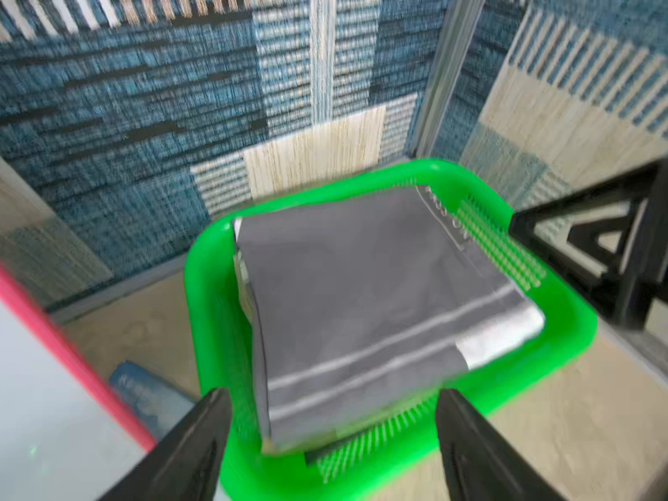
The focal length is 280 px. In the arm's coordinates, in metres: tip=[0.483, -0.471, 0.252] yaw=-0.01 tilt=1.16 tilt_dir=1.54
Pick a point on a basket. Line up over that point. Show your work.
Basket: at (353, 472)
Spot straight below the gripper: (324, 453)
Gap right in the image ≈ 0.020 m
Gap up in the image ≈ -0.012 m
Image right, in the arm's axes = (cos(yaw), sin(yaw)) = (cos(-0.01), sin(-0.01)) = (1.000, -0.010)
Image up, in the arm's axes = (-sin(yaw), cos(yaw)) = (0.010, 1.000)
Move = gap right × image right + gap up × image up = 0.020 × (1.000, -0.010) + (-0.012) × (0.010, 1.000) = (0.020, -0.012) m
Target = tip + move = (0.483, -0.471) + (0.020, -0.012) = (0.503, -0.483) m
Distance to move = √(0.020² + (-0.012)²) = 0.023 m
Already lined up (within 0.02 m)? 0.023 ≥ 0.02, so no
